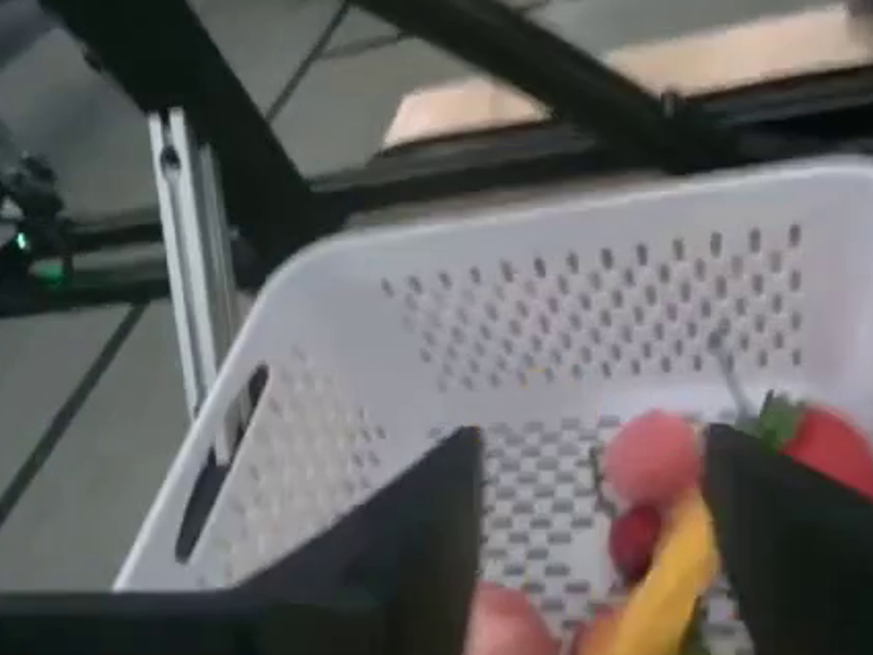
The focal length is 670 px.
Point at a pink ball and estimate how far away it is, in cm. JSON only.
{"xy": [655, 447], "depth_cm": 20.2}
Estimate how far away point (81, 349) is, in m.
1.669
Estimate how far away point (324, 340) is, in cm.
22.4
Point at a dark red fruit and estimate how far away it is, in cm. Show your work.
Position in the image: (637, 528)
Endpoints: (620, 575), (644, 504)
Span in pixels = √((644 - 620)² + (575 - 504)²) = 75 px
True span ≈ 2.2 cm
Depth = focal length · true span / span in pixels = 670 · 2.2 / 75 = 19.7 cm
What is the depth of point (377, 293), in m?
0.231
